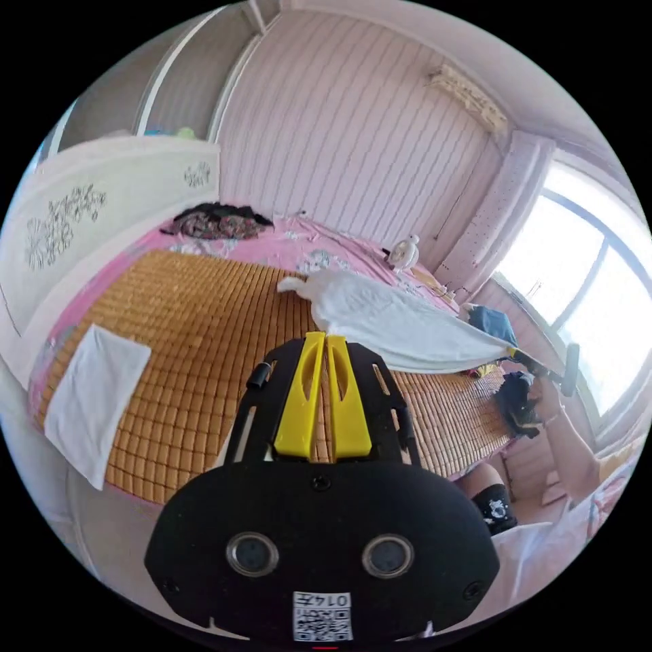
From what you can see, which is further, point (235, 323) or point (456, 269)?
point (456, 269)

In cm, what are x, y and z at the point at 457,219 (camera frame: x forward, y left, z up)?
(189.4, -169.1, 145.0)

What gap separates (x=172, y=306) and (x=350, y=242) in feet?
5.199

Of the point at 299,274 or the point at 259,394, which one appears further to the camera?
the point at 299,274

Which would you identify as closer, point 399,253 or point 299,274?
point 299,274

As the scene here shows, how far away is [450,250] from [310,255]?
2.201 metres

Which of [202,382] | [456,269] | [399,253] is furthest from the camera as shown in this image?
[456,269]

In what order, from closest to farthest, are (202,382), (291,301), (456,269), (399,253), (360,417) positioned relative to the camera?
(360,417) < (202,382) < (291,301) < (399,253) < (456,269)

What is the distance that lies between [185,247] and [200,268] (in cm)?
27.0

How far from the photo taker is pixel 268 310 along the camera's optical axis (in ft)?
2.270

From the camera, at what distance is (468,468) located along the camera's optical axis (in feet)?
1.635

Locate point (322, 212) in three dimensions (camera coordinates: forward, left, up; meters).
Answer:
(1.853, 0.055, 1.287)

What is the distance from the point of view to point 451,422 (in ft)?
1.983

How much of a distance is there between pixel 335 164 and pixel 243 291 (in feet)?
5.718

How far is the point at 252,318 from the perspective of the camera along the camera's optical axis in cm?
63.5

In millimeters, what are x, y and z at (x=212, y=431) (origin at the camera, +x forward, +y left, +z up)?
(352, 258, -225)

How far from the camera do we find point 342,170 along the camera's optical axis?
1.530 m

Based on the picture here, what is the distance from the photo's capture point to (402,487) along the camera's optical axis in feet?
0.141

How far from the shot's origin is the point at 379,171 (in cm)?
154.2

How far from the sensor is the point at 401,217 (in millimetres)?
1925

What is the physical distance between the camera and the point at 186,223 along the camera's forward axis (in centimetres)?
89.7

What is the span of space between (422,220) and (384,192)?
1.972ft

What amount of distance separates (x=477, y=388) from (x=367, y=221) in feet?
6.450
